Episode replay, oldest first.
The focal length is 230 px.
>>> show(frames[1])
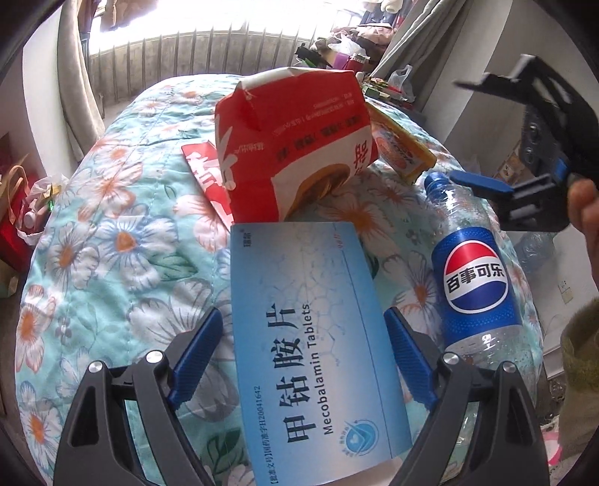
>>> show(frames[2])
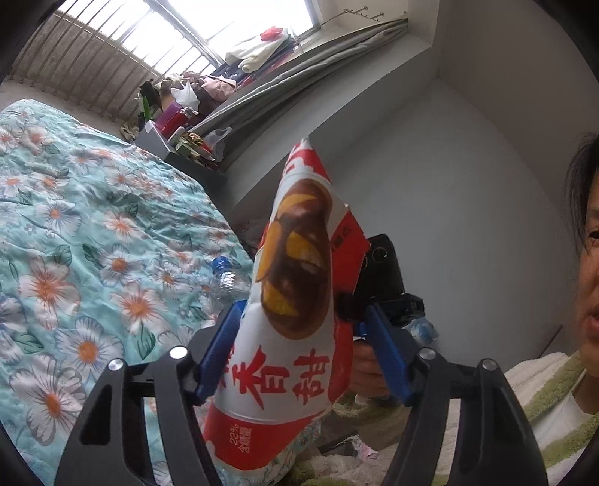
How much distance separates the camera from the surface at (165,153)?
around 0.869 meters

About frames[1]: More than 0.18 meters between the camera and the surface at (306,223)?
nope

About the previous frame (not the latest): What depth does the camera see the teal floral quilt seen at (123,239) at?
around 0.121 meters

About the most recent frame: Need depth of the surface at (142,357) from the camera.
around 0.156 meters

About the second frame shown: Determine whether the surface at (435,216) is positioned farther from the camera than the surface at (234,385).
yep

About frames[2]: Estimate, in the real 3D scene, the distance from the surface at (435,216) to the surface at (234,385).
around 1.931 meters

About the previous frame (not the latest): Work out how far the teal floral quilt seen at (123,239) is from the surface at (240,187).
around 0.089 meters

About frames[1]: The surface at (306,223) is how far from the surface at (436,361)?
around 0.095 meters

